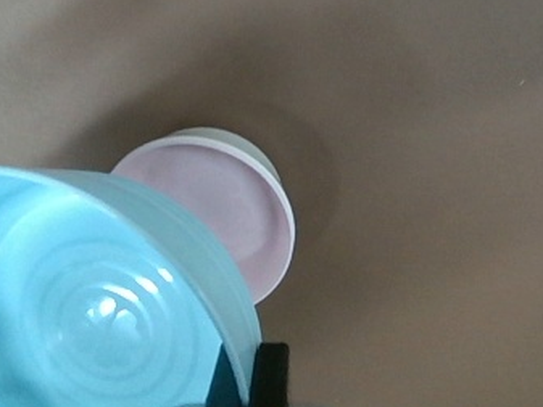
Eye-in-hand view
Tell me how far it is between the blue bowl located at (107, 309) and the spot at pixel (47, 29). (Unit: millimeters) Answer: Around 238 mm.
Depth of the spot at pixel (248, 74) from the viewer (millimeters)? Answer: Around 368 mm.
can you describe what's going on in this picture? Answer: a shiny light blue bowl or cup fills the lower left, with a dark gripper finger at its edge. behind it is a pale pink bowl or cup, partly hidden, and both are against a plain brownish surface with soft shadows.
Measure how far the spot at pixel (248, 74) and the spot at pixel (102, 131) are from each other. (Unit: millimeters) Answer: Around 102 mm.
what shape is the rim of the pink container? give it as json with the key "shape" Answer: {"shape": "round"}
Let me know the depth of the blue bowl located at (107, 309). (Unit: millimeters) Answer: Around 193 mm.
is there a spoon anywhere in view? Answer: no, there's no spoon
